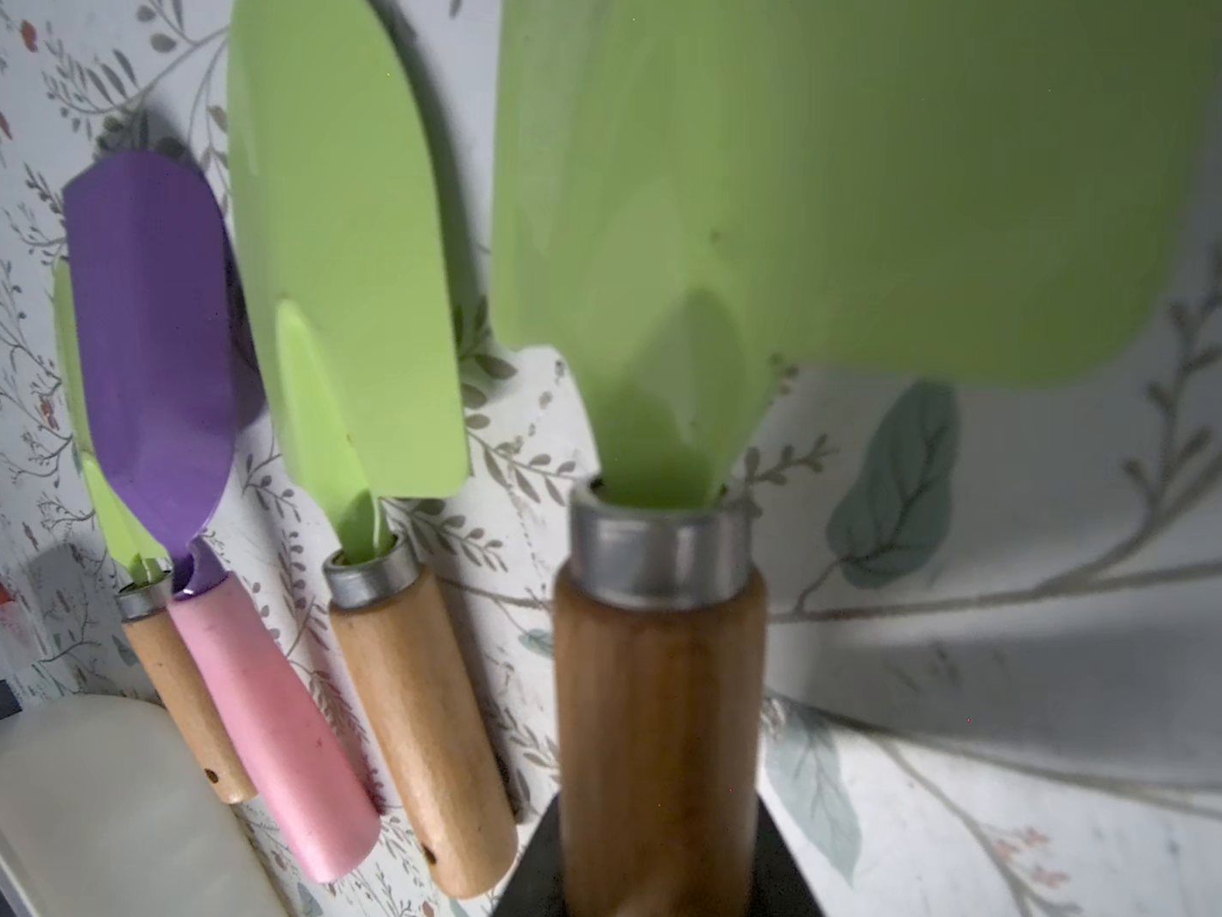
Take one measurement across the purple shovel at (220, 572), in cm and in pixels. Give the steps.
True size ≈ 19.0 cm
Endpoints: (111, 155), (294, 854)
Size in the image = sqrt((294 - 111)^2 + (854 - 155)^2) = 723 px
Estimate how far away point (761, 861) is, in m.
0.075
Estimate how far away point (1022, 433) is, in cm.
6.8
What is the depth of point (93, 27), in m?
0.139
